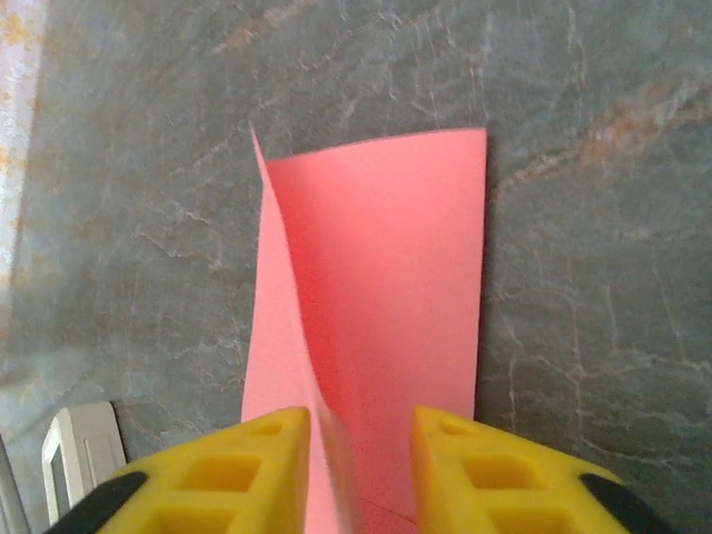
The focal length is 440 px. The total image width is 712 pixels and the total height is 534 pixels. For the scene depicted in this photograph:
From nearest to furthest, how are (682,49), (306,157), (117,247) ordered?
(682,49) < (306,157) < (117,247)

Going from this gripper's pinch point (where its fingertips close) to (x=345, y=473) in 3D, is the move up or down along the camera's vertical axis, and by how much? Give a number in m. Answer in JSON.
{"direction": "down", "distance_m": 0.025}

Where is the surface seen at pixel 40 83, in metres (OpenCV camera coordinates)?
(-0.335, -0.188, 0.451)

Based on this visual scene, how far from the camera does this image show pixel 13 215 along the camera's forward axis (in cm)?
49.8

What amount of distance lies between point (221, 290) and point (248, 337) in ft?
0.091

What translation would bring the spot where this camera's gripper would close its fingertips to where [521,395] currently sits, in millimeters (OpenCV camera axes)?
(37, -5, 6)

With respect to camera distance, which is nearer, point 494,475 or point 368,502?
point 494,475

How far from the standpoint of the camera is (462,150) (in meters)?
0.112

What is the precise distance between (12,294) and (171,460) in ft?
1.776

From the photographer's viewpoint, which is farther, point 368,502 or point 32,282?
point 32,282

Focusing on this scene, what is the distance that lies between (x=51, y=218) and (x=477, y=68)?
0.413 m

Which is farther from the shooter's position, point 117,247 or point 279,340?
point 117,247

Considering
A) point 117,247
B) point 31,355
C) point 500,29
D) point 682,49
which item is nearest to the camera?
point 682,49

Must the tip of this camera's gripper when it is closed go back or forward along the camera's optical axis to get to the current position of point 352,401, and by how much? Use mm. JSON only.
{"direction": "forward", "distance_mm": 33}

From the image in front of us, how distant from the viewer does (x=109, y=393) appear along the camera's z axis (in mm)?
266

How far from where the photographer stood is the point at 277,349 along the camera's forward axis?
153mm

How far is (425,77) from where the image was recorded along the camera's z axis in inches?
4.85

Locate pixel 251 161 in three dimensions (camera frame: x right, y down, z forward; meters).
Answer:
(-0.045, -0.042, 0.178)

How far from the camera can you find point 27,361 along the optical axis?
1.357ft

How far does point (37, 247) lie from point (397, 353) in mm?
441

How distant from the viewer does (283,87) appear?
0.550ft

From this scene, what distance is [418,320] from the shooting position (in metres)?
0.115

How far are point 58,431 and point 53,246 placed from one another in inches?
7.91

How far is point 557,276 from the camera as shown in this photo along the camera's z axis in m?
0.096

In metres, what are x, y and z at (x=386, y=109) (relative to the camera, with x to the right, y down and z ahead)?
(0.008, -0.047, 0.132)

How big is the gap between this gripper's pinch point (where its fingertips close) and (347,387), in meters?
0.035

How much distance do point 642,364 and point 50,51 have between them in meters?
0.552
